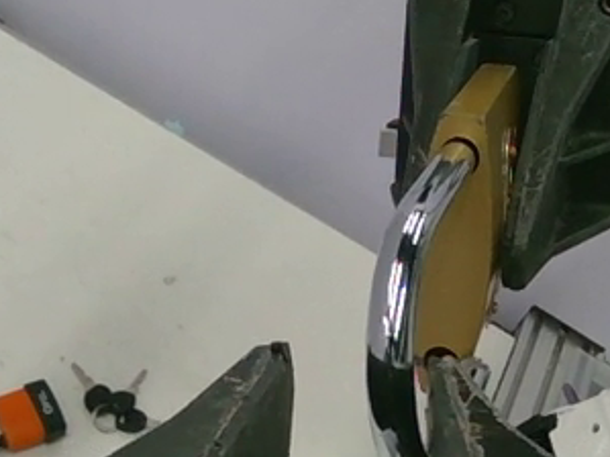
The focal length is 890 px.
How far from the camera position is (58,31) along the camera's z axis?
102.7cm

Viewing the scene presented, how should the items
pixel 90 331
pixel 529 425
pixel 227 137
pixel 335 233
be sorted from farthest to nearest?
pixel 227 137, pixel 335 233, pixel 90 331, pixel 529 425

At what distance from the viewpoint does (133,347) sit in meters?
0.757

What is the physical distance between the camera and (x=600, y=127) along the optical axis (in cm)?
24.3

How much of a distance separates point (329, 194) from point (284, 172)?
2.21 inches

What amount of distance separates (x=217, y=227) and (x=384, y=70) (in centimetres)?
22.8

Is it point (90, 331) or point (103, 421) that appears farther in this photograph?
point (90, 331)

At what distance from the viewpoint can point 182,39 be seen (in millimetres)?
963

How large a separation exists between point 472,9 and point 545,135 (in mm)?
50

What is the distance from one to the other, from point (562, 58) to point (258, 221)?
2.324 feet

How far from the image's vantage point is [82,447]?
0.670 meters

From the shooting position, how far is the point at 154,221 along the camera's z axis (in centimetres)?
86.7

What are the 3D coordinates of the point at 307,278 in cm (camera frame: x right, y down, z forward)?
(0.4, 5.0, 88.1)

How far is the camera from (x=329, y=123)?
939mm

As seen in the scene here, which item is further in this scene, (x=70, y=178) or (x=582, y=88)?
(x=70, y=178)

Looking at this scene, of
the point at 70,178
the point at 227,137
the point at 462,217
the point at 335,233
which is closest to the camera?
the point at 462,217

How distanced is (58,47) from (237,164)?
0.243 meters

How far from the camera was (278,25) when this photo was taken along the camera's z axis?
905 millimetres

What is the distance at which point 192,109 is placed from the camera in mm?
1003

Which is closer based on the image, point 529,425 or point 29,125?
point 529,425

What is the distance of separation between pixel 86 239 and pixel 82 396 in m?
0.170

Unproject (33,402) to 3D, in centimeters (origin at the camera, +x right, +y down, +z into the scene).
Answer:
(-19.8, 12.9, 66.4)

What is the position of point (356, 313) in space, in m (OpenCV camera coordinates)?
(0.052, 0.084, 0.868)
